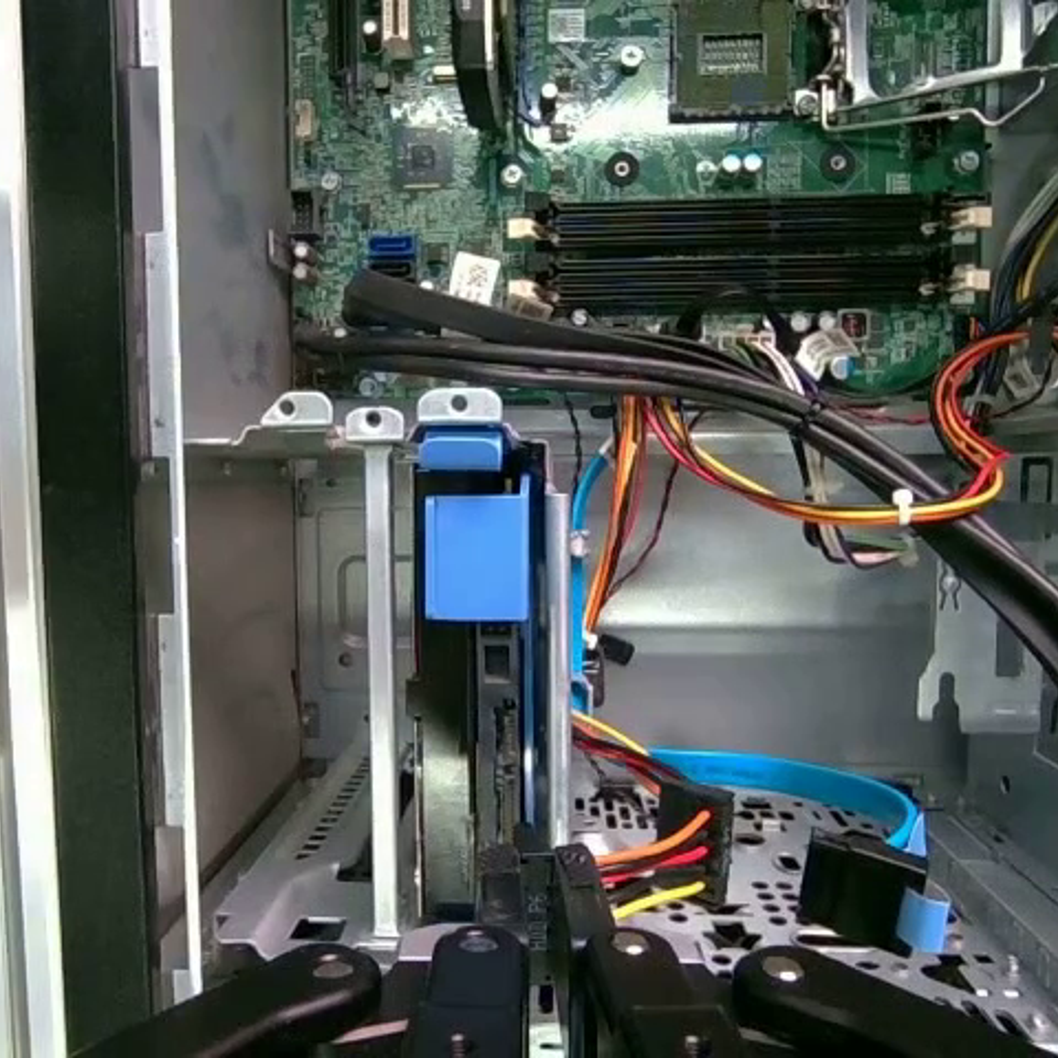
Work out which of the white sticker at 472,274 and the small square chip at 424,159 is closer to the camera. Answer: the white sticker
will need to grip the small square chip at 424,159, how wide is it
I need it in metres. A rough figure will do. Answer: 0.02 metres
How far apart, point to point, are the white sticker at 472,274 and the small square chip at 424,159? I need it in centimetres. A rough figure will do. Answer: 9 centimetres
